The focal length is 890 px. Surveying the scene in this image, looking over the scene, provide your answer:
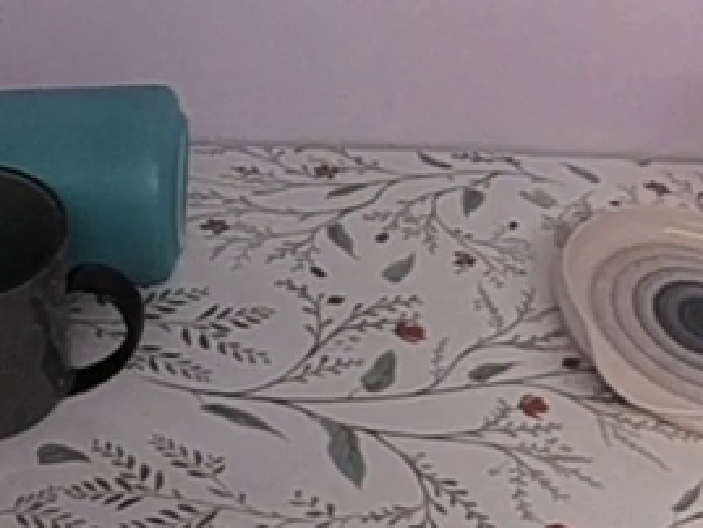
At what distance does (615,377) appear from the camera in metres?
0.41

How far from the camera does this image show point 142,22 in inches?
20.02

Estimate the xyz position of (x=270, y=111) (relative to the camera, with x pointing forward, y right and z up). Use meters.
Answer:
(0.563, -0.052, 0.097)

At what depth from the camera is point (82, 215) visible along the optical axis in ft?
1.28

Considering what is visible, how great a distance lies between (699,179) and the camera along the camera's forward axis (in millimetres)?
627

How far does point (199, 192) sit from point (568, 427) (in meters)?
0.25

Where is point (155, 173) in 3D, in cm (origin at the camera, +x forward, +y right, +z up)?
(39.3, -8.8, 4.0)

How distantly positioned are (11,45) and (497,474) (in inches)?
14.48

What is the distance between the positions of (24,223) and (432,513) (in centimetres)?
21.2

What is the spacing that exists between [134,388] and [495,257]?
226 millimetres

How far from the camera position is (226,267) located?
0.47 m

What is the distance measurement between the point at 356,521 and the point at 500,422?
0.303 ft

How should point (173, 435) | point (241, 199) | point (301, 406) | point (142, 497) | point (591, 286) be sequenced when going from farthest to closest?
point (241, 199) > point (591, 286) > point (301, 406) > point (173, 435) > point (142, 497)

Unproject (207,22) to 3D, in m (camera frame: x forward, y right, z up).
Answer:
(0.517, -0.087, 0.144)

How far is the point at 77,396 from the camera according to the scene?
0.39 metres

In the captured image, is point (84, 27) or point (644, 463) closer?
point (644, 463)

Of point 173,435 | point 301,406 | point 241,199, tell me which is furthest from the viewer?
point 241,199

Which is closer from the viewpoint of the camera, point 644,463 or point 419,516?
point 419,516

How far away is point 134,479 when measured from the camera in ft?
1.18

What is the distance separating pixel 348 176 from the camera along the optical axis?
0.56 m

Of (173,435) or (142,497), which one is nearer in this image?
(142,497)

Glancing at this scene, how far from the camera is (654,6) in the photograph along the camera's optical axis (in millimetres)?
560

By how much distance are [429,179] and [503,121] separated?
0.07 m
